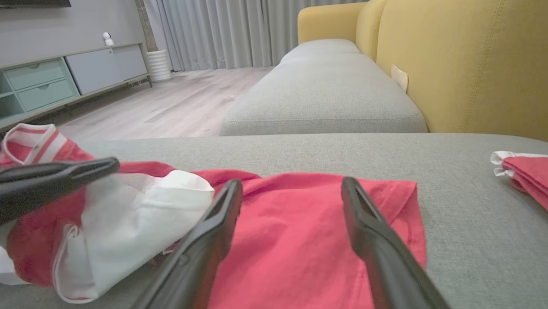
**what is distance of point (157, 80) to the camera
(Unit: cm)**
325.8 centimetres, roughly.

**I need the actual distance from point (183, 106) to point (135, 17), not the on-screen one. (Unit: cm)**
roughly 188.5 centimetres

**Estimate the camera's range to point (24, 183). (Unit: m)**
I'd say 0.150 metres.

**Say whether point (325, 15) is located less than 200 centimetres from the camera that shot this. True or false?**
false

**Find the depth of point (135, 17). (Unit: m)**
Approximately 3.123 metres.

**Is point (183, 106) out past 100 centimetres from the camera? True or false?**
true

